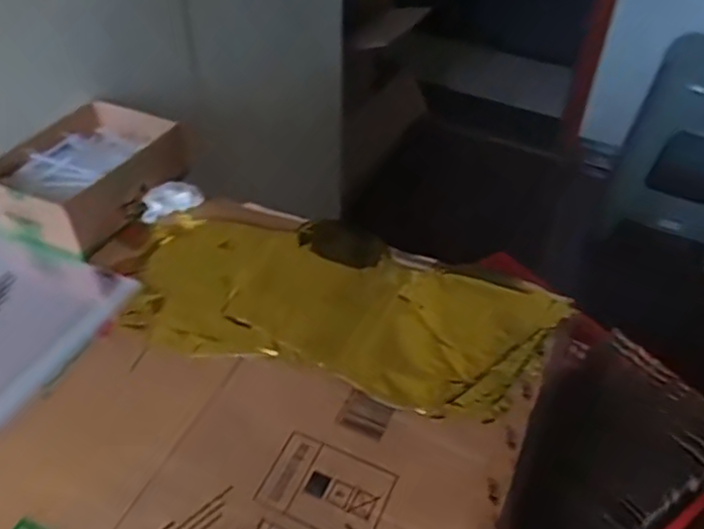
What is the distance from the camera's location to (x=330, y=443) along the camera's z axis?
1.732 feet

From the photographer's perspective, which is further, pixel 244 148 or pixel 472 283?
pixel 244 148

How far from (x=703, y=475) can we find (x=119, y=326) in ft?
2.384

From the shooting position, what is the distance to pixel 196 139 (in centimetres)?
121.4

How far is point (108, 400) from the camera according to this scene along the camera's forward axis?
0.547 m

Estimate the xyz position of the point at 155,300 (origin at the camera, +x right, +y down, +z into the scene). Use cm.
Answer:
(-19.3, 3.5, 64.7)

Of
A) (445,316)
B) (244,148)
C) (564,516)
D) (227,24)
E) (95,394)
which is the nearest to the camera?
(95,394)

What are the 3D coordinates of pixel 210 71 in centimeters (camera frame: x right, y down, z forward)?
(-24.5, -33.4, 113.7)

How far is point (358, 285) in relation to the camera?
64.9cm

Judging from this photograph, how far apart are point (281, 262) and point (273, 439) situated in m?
0.213

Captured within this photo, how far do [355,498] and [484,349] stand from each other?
18.9 centimetres

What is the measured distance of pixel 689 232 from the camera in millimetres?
2202

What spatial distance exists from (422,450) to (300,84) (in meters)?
0.841

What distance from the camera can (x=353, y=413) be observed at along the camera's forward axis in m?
0.549

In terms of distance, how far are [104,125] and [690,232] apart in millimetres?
2015

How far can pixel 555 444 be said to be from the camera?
32.13 inches

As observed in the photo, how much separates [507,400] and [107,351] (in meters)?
0.354

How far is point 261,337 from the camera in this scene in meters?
0.593

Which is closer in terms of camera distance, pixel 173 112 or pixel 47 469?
pixel 47 469

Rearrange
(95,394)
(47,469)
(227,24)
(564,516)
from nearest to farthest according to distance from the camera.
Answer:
(47,469) < (95,394) < (564,516) < (227,24)

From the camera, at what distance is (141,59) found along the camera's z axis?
968 millimetres

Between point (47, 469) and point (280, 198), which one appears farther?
point (280, 198)

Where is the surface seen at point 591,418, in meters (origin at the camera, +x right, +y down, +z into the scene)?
(0.311, 0.199, 0.852)
